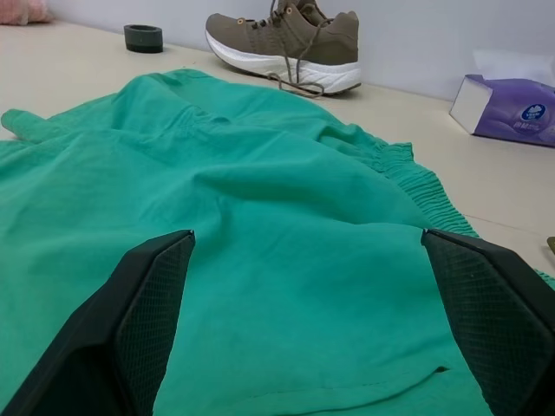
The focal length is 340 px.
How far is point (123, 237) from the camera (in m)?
0.194
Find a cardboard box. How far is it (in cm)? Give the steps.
Location: (513, 110)
Edge pixels: (501, 138), (509, 80)
Apparent size = √((509 − 501)² + (138 − 80)²) = 59 px
Physical size ≈ 7.4 cm
Distance = focal length × physical size / apparent size = 340 × 7.4 / 59 = 42.6 cm
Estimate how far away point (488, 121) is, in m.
0.446
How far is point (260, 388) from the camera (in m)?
0.143
